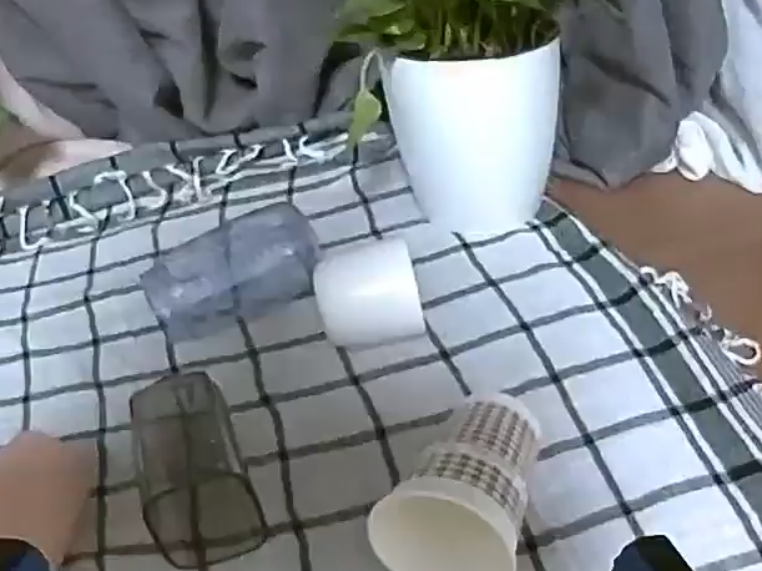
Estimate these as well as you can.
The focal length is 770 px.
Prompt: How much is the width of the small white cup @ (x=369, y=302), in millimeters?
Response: About 65 millimeters across.

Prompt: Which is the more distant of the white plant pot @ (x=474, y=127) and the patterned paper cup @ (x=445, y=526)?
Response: The white plant pot, it's more distant.

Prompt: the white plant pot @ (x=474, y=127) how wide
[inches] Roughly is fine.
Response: Somewhere near 5 inches.

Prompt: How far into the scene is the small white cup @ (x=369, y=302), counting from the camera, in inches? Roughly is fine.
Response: Maybe 19 inches.

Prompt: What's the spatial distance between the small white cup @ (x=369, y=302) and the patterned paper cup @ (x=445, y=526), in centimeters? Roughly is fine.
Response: That's roughly 18 centimeters.

